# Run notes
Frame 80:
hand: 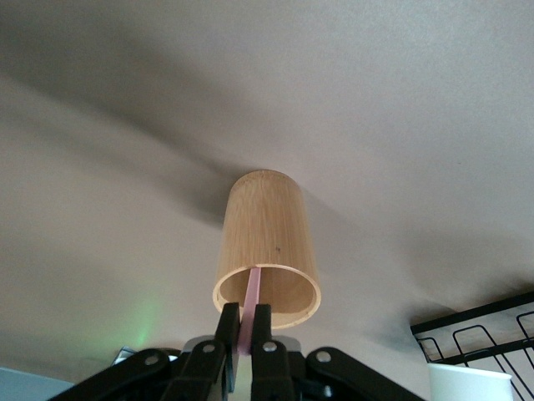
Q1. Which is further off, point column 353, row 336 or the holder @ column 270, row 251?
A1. Point column 353, row 336.

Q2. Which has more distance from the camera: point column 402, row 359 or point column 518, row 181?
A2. Point column 402, row 359.

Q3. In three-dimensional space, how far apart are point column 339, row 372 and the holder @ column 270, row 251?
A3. 12.8 cm.

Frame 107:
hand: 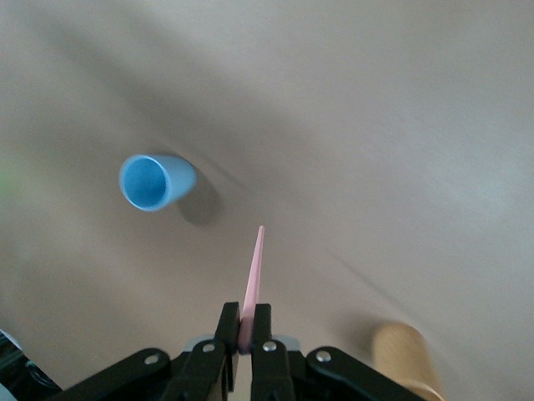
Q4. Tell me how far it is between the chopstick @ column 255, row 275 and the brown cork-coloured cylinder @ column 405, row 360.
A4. 32.2 cm.

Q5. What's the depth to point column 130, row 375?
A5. 10.0 cm.

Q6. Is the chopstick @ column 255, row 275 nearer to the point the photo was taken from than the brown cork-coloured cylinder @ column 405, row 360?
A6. Yes.

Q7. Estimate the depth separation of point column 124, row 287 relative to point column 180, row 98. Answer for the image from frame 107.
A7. 10.9 cm.

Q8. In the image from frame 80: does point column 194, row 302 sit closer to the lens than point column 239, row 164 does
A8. No.

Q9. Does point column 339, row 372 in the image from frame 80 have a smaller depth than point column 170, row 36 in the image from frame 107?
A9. Yes.

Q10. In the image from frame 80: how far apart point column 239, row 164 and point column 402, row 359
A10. 46.3 cm.

